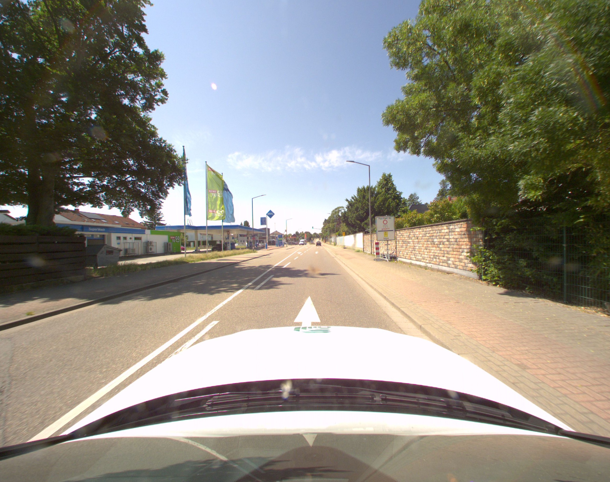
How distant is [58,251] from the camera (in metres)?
8.84

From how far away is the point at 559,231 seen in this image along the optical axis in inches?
227

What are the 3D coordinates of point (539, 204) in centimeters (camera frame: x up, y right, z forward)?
(95, 634, 627)

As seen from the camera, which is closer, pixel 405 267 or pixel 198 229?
pixel 405 267

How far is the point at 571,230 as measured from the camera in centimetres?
485

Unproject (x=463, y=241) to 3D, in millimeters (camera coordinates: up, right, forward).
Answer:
(-69, 5527, 8199)

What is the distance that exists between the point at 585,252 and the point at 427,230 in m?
5.72

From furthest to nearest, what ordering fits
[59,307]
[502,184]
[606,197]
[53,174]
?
[53,174], [59,307], [502,184], [606,197]

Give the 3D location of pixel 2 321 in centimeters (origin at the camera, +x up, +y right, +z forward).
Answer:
(-162, -615, 458)

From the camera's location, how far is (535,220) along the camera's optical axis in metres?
5.95

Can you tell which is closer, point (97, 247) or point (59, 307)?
point (59, 307)

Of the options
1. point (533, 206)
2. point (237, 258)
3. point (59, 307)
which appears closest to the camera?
point (59, 307)

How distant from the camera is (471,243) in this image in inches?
304

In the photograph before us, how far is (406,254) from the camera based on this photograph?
1346 cm

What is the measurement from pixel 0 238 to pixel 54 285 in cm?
229

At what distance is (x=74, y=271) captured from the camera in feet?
32.1

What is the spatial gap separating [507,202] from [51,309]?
11.4m

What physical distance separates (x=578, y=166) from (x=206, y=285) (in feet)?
32.6

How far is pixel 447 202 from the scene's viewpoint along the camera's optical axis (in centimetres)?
1137

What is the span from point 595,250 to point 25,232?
15749 mm

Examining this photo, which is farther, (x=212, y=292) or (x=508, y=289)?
(x=212, y=292)

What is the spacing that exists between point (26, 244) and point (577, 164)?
1502 cm

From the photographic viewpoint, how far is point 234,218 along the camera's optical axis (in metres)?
28.6
